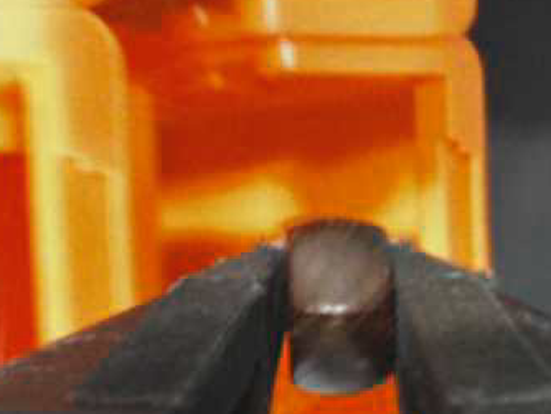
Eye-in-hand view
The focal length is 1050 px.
How far away does the surface at x=452, y=22 sit from the point where this was shot? No need to be exact. Tell me briefly. Answer: That's 258 mm.
The container rack at x=259, y=79 or the surface at x=70, y=136, farther from camera? Tell me briefly. Answer: The container rack at x=259, y=79 is further away.
Between the surface at x=213, y=122 and the surface at x=84, y=73, which is at greater depth? Tell me briefly. Answer: It's the surface at x=213, y=122.
Distance of the surface at x=197, y=63 from camera < 400 mm? True or false? Answer: True.
In this picture, how far from the camera is the surface at x=154, y=35? No need to be exact. Tell me briefly. Answer: Roughly 263 mm.
Tell me the distance from the camera to the surface at x=332, y=180. No need to be exact. Tell me briefly. Answer: It's about 333 mm away.
Measure how far the container rack at x=259, y=79 and the surface at x=154, y=35 are from each other. No need to be exact. Tell me briefly. Answer: Best guess: 29 mm.
